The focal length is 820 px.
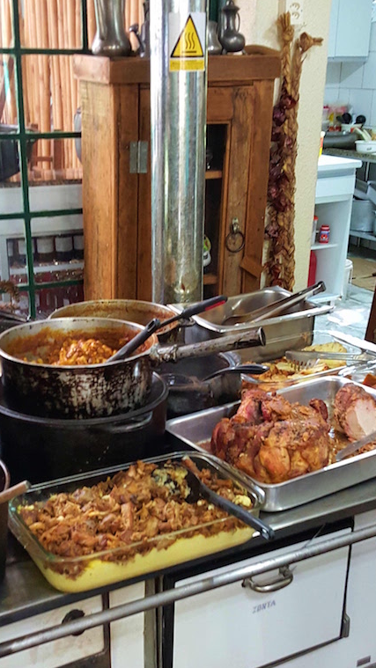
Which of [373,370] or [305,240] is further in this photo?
[305,240]

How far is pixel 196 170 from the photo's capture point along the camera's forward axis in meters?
2.49

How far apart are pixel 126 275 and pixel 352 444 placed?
4.69 feet

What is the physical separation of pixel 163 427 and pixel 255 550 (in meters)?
0.31

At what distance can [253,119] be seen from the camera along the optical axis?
10.0 feet

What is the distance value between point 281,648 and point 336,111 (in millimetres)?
7128

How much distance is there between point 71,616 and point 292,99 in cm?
236

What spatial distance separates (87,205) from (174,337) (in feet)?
3.78

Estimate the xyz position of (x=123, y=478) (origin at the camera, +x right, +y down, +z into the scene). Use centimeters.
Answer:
(-12, 27, 153)

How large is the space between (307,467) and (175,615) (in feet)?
1.27

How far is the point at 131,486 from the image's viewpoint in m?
1.49

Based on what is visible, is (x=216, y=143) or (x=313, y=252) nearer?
(x=216, y=143)

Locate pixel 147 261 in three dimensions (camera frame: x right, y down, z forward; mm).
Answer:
(-144, -253, 2942)

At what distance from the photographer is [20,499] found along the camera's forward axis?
1.47 metres

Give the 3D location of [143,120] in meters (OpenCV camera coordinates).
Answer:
(-0.15, -0.72, 2.83)

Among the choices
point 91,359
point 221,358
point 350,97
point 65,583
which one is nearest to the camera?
point 65,583

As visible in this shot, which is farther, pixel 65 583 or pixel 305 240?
pixel 305 240

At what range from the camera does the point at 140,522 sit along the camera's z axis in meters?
1.40

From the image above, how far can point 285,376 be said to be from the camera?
2.17 metres

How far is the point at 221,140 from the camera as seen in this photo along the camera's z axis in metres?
3.11

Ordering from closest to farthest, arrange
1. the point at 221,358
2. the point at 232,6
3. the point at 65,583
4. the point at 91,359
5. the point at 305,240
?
1. the point at 65,583
2. the point at 91,359
3. the point at 221,358
4. the point at 232,6
5. the point at 305,240

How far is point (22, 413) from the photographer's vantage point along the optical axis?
1.57 m

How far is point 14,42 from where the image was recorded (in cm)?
297
